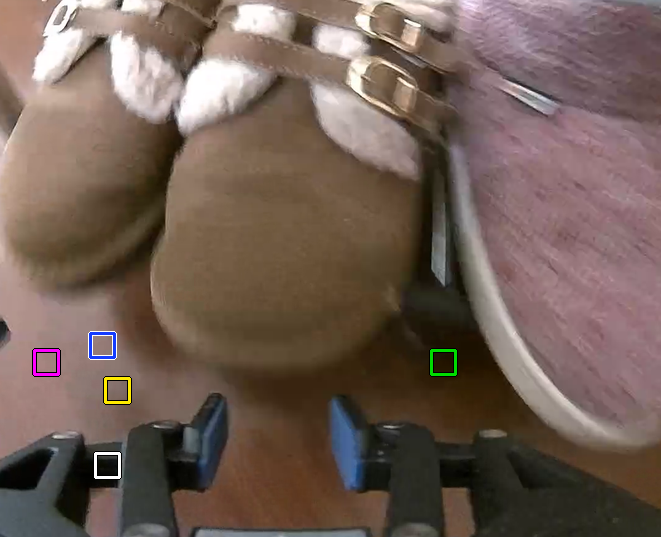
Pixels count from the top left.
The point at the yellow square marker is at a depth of 30.1cm.
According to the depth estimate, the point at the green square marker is 31.9cm from the camera.
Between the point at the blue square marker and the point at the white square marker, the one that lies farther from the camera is the point at the blue square marker.
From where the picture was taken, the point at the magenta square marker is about 30.3cm away.
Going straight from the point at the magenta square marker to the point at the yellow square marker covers 7.0cm.
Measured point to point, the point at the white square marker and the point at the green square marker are 27.5cm apart.
